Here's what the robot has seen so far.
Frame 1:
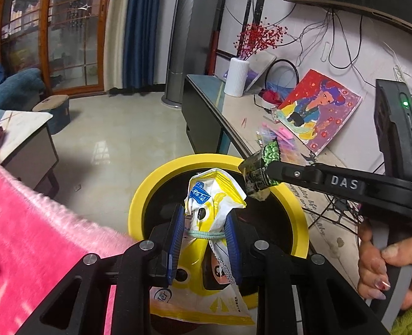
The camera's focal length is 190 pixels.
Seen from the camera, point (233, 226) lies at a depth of 9.4 centimeters.
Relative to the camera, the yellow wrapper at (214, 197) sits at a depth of 12.5 centimeters.
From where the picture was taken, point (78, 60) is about 155.0 centimeters away.
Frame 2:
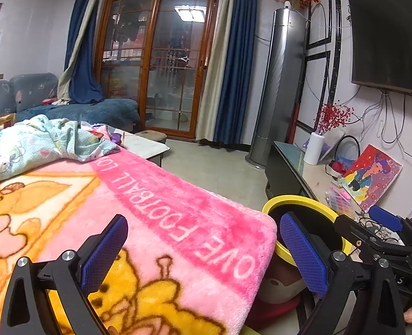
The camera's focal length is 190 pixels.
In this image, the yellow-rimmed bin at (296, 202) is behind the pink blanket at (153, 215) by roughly 20.3 centimeters.
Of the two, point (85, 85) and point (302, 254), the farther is point (85, 85).
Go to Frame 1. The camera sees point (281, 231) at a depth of 29.8 centimeters.
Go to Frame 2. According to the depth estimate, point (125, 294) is 17.1 centimeters from the camera.
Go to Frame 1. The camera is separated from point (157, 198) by 29.9 centimeters.
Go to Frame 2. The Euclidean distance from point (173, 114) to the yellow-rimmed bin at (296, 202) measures 229.4 centimeters.
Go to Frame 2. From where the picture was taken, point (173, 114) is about 252.4 centimeters away.
